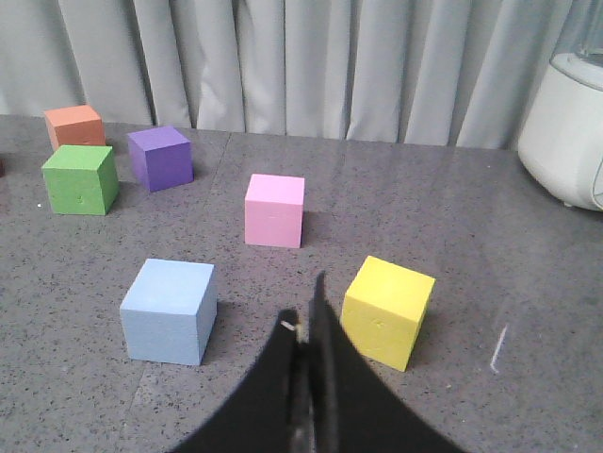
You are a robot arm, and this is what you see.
Question: Camera distance of the spot at pixel (375, 415)? Give it in inches. Digits only.
Answer: 2.7

Question: What distance separates the spot at pixel (486, 199) from the camera? Give it in inches. Digits only.
Answer: 25.4

Question: Which one's nearer, the spot at pixel (563, 126) or the spot at pixel (289, 78)?
Answer: spot at pixel (563, 126)

Question: depth of the spot at pixel (330, 23)
Give it in inches. Digits only.
Answer: 27.0

